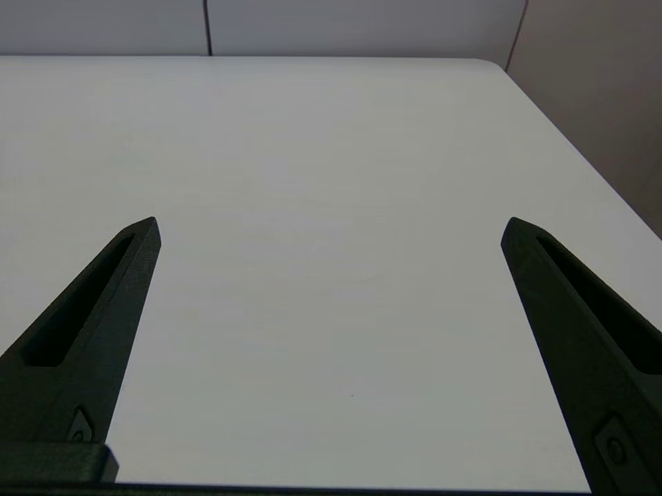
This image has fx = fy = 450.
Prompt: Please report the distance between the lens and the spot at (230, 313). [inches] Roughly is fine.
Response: Estimated at 12 in.

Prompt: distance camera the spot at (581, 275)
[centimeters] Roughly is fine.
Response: The depth is 11 cm.

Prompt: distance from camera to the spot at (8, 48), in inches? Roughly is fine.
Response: Approximately 23 in.

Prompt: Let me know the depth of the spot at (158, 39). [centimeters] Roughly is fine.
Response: 60 cm from the camera.

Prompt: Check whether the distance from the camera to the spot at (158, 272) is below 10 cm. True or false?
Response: False.

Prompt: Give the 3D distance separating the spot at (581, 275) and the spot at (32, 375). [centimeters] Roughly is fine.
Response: They're about 12 cm apart.

